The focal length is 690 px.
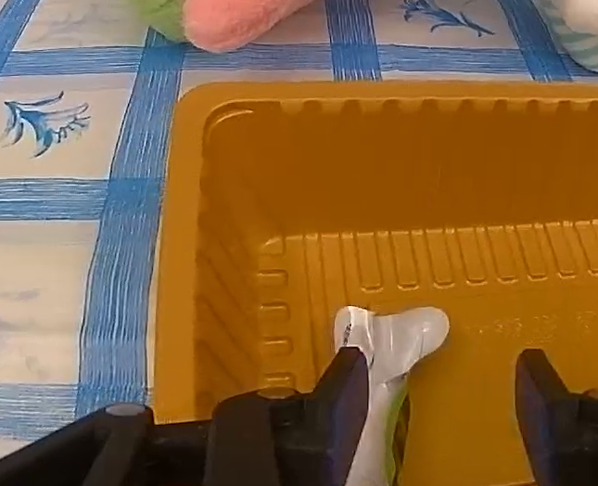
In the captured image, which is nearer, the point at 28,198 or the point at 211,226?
the point at 211,226

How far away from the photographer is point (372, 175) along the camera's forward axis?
285 millimetres

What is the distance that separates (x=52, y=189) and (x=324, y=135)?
143mm

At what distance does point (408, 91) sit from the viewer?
0.266 metres

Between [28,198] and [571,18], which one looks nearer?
[28,198]

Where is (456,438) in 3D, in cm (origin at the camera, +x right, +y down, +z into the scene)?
(5.6, 7.3, 24.6)

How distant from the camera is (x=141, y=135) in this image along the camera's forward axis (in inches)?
13.73

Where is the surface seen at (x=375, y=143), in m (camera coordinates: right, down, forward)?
(0.030, -0.040, 0.275)

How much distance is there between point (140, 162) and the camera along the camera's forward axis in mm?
338

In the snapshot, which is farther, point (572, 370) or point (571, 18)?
point (571, 18)

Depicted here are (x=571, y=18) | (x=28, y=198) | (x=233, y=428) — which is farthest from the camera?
(x=571, y=18)

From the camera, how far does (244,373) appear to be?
24.5 centimetres

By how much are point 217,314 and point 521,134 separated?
0.145 m

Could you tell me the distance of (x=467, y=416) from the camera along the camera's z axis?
25.1 centimetres

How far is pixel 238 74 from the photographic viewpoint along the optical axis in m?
0.381

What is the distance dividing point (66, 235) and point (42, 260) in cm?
1.7

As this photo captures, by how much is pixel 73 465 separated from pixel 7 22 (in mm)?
407

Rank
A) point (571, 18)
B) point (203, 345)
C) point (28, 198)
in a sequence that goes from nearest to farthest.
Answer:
1. point (203, 345)
2. point (28, 198)
3. point (571, 18)

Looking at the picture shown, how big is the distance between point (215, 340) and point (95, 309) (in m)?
0.086

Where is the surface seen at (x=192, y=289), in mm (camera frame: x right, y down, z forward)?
(-33, 14, 212)

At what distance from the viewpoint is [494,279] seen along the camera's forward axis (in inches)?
11.43

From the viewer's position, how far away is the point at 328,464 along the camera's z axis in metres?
0.096

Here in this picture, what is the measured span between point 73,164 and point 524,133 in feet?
0.710
